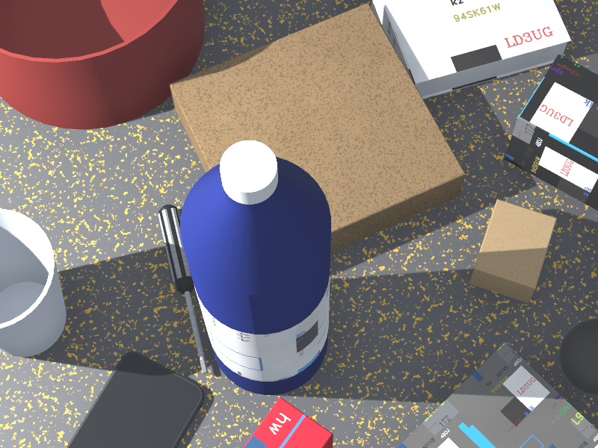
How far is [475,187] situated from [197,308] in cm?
24.0

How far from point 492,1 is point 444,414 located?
34.8cm

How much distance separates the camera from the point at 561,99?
0.90 m

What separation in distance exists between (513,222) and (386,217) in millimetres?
96

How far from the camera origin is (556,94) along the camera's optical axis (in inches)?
35.62

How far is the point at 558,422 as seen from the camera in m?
0.86

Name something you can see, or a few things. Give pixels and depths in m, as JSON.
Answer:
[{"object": "screwdriver", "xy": [179, 266], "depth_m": 0.920}]

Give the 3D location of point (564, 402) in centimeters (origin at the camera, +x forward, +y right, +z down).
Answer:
(86.2, 19.0, 12.8)

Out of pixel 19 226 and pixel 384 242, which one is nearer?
pixel 19 226

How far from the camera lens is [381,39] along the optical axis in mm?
961

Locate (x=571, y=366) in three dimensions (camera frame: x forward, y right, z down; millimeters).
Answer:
(860, 195, 102)

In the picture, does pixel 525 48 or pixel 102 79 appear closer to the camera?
pixel 102 79

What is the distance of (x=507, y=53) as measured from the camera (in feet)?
3.18

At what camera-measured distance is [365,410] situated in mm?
892

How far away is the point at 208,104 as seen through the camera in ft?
3.09

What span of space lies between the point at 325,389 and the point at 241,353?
0.386 feet

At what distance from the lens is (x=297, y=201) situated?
66.4cm

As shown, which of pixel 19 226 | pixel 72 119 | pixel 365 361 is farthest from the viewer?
pixel 72 119
